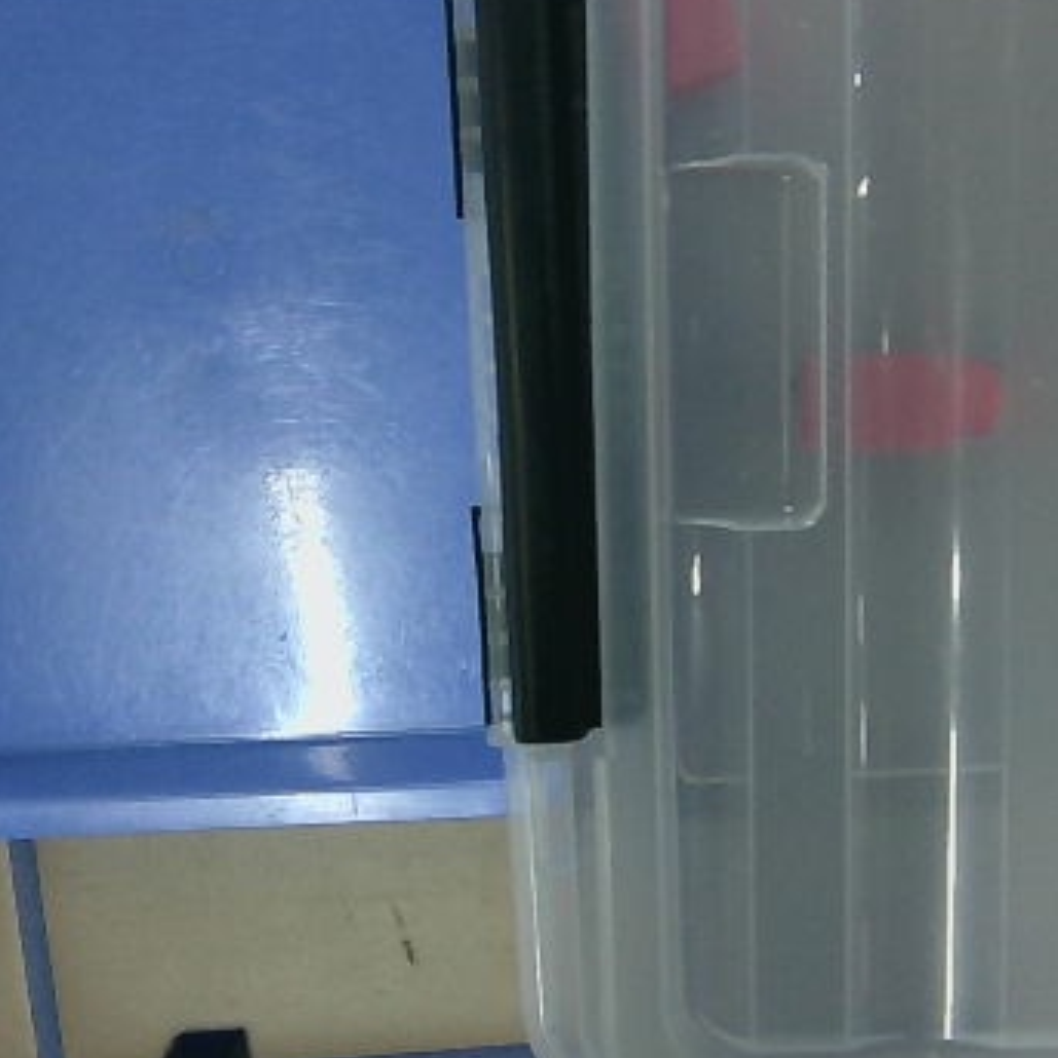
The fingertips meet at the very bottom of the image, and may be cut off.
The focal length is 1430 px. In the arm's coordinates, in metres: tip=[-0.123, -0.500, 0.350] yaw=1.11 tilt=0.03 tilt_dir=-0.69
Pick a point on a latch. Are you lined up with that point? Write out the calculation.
Latch: at (535, 337)
Going straight down, the gripper lands at: (645, 668)
Gap right in the picture ~ -0.025 m
Gap up in the picture ~ 0.078 m
Picture right, in the arm's axes = (cos(yaw), sin(yaw)) = (cos(1.11), sin(1.11)) = (0.445, 0.896)
Picture up, in the arm's axes = (-sin(yaw), cos(yaw)) = (-0.896, 0.445)
Move = gap right * picture right + gap up * picture up = -0.025 * (0.445, 0.896) + 0.078 * (-0.896, 0.445) = (-0.081, 0.012) m
Goal = tip + move = (-0.123, -0.500) + (-0.081, 0.012) = (-0.204, -0.488) m
Length of the move = sqrt((-0.081)**2 + 0.012**2) = 0.082 m
Lined up (within 0.02 m)? 0.082 >= 0.02, so no
